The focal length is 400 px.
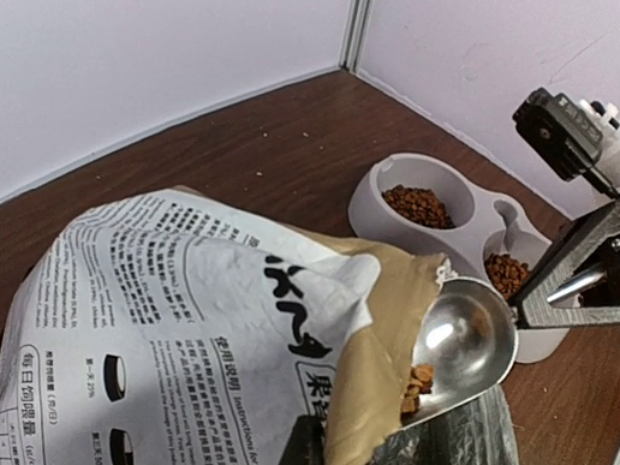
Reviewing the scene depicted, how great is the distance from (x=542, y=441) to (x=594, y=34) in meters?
0.540

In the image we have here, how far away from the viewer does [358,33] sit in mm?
732

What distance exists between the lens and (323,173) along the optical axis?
52.8cm

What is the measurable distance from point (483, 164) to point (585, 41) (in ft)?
0.848

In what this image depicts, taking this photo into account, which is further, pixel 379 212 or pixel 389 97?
pixel 389 97

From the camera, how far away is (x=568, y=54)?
481mm

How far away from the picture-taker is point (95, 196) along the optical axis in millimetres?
449

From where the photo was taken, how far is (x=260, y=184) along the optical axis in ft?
1.630

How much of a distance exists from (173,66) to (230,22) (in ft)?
0.360

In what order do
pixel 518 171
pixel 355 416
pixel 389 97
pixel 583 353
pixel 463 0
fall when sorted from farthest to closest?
pixel 389 97
pixel 518 171
pixel 463 0
pixel 583 353
pixel 355 416

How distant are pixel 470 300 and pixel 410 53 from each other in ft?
2.070

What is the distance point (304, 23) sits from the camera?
645mm

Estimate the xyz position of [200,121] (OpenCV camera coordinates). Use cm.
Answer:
(-16.5, -16.5, 57.5)

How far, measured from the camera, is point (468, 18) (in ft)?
1.879

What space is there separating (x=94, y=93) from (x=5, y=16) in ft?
0.541

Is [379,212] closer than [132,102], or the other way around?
[379,212]

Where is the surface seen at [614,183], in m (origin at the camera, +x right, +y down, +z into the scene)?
(0.178, -0.028, 0.189)

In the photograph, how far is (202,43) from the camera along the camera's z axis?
53.6 cm

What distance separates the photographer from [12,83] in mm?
367

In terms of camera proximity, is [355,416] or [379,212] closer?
[355,416]

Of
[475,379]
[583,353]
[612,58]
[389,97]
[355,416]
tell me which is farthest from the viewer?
[389,97]

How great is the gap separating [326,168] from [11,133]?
41.9 centimetres

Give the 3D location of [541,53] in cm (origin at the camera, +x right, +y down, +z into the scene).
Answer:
(35.8, -27.7, 51.4)
